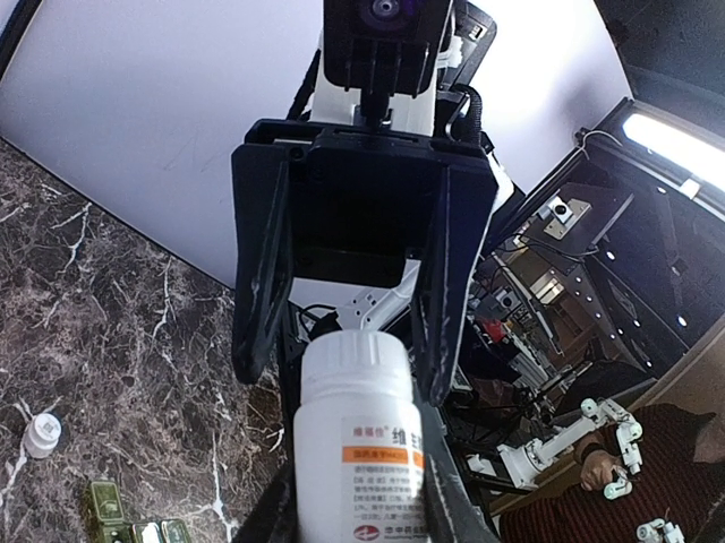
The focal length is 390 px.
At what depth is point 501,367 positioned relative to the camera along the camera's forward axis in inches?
141.66

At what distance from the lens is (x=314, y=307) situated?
2.816ft

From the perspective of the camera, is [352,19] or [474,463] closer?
[352,19]

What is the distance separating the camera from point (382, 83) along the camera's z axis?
110 mm

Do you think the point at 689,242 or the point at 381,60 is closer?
the point at 381,60

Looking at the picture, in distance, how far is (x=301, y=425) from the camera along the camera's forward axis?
0.085 m

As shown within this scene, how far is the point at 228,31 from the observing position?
1.702 ft

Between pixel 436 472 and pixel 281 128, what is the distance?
137mm

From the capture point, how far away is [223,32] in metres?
0.518

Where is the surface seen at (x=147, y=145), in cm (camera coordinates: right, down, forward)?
(-36.0, -22.4, 59.3)

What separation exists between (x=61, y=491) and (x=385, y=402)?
0.355m

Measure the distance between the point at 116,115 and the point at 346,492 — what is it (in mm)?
702

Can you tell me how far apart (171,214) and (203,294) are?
0.585 feet

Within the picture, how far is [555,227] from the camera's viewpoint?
2.720 feet

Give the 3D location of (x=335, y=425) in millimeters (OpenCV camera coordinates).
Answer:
(-4, 33, 80)

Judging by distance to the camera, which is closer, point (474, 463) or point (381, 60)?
point (381, 60)

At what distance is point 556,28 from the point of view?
59.0cm
